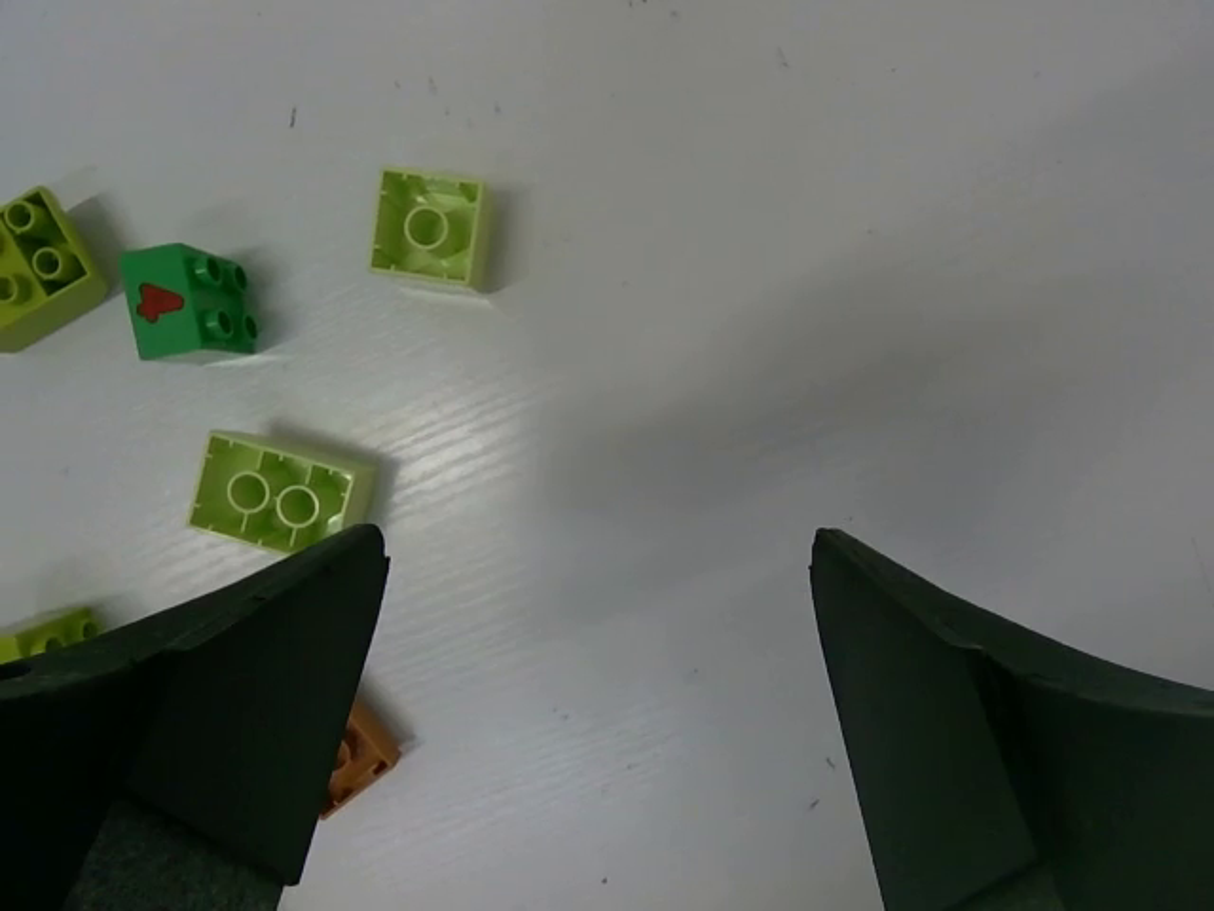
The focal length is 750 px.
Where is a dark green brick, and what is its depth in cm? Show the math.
Pixel: (186, 295)
Edges: (130, 313), (249, 292)
Apparent size = sqrt((249 - 130)**2 + (313 - 292)**2) = 121 px
Real size ~ 3.6 cm
Distance from the camera = focal length * real size / apparent size = 750 * 3.6 / 121 = 22.3 cm
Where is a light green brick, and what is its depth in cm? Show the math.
Pixel: (272, 494)
Edges: (199, 476), (365, 516)
Apparent size = sqrt((365 - 199)**2 + (516 - 476)**2) = 171 px
Real size ~ 5.1 cm
Distance from the camera = focal length * real size / apparent size = 750 * 5.1 / 171 = 22.4 cm
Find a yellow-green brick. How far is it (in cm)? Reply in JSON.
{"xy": [52, 283], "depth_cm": 23.0}
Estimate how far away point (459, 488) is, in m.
0.249
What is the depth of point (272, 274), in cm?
24.4
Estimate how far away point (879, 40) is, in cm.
23.8
